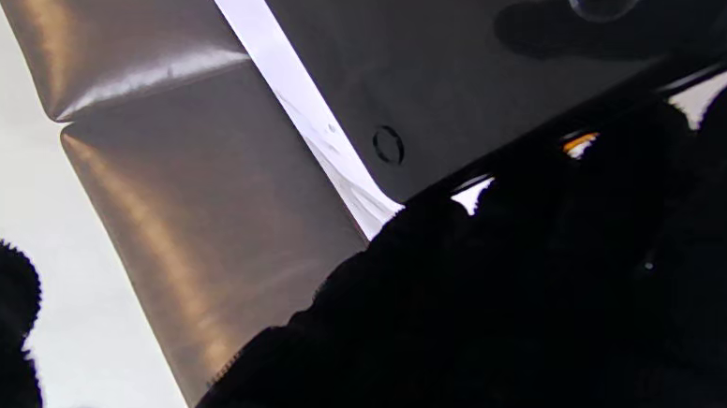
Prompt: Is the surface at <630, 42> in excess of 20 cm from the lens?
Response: no

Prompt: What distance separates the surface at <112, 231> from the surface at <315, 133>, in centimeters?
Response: ~17.8 cm

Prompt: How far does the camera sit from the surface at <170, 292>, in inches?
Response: ~14.6 in

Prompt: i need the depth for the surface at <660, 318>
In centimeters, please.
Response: ~9.0 cm

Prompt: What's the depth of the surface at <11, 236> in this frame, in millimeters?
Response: ~346 mm

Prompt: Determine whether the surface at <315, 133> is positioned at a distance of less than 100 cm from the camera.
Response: yes

